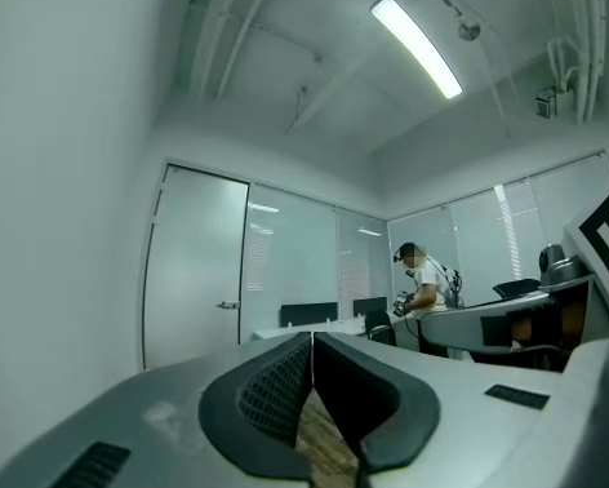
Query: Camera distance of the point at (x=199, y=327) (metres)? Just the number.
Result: 1.624
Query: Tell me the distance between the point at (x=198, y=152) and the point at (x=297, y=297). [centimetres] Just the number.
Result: 196.1
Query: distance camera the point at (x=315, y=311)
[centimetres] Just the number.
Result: 228.1
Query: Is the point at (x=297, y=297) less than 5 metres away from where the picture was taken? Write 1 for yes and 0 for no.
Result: 1
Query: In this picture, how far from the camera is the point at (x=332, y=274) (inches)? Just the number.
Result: 100.4
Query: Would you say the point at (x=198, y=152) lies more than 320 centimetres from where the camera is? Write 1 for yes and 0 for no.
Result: 0
